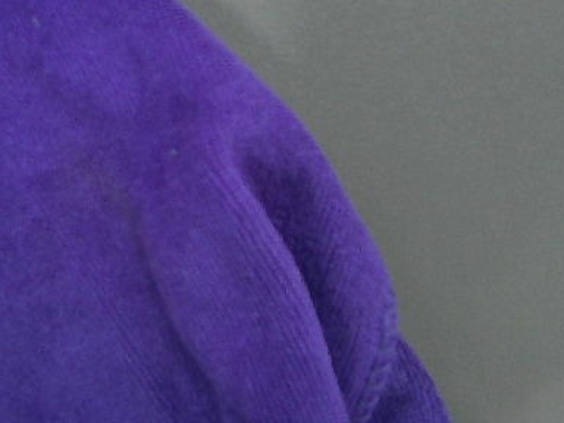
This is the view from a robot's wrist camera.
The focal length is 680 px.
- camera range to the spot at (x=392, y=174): 0.150 meters
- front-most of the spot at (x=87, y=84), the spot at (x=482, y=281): the spot at (x=87, y=84)
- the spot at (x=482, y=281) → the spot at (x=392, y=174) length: 0.032 meters
